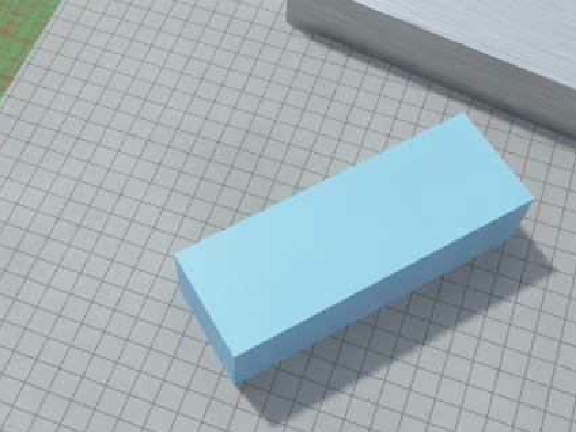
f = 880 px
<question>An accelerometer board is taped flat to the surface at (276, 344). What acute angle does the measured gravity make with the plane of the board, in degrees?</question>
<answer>0°</answer>
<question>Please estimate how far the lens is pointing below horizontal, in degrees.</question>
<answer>61°</answer>
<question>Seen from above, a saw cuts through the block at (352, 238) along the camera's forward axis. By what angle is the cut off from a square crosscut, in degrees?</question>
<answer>31°</answer>
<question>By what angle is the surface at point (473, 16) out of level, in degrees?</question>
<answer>0°</answer>
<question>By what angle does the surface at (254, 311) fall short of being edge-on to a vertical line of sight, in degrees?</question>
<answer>90°</answer>
